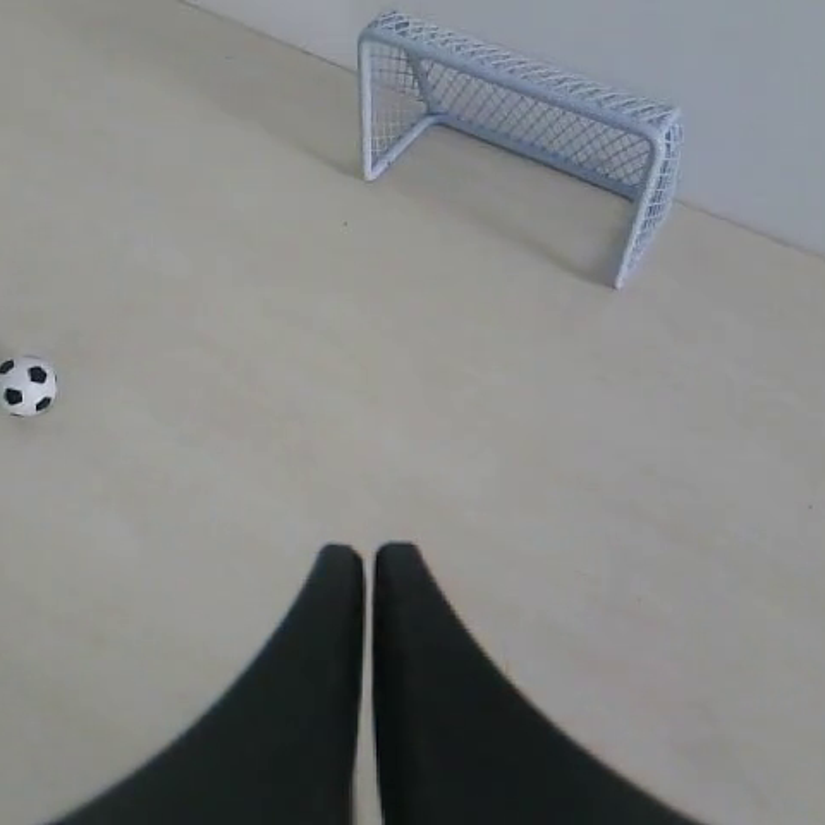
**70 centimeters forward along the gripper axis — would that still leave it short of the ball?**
nope

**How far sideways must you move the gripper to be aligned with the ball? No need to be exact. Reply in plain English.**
From here, 19 centimeters to the left.

